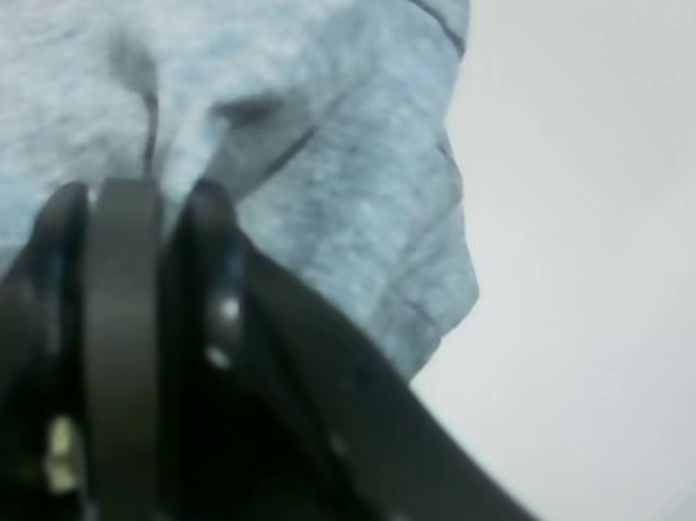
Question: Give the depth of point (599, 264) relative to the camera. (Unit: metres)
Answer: 0.218m.

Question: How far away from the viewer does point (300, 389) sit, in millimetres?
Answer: 79mm.

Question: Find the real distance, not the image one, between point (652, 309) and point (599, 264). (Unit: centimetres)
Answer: 1.9cm.

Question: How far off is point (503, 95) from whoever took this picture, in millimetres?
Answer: 209mm.

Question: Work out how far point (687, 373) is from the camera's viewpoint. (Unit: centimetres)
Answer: 22.8cm.

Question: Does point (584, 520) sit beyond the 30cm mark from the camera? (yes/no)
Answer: No.

